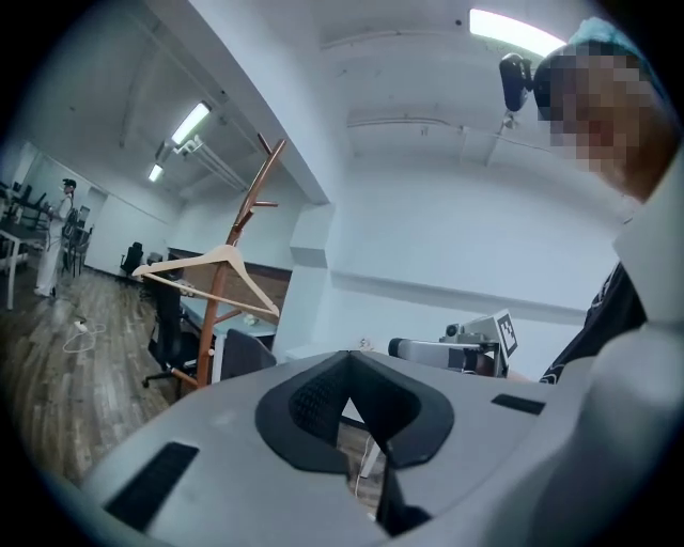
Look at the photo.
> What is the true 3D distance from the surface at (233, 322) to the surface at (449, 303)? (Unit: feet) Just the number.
6
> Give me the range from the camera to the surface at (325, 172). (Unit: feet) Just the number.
4
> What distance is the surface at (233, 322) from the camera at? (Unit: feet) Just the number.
4
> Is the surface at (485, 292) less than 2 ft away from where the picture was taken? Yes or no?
No.
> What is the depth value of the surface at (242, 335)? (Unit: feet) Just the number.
3
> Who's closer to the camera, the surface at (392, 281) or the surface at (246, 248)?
surface at (392, 281)
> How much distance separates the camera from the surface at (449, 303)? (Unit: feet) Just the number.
4
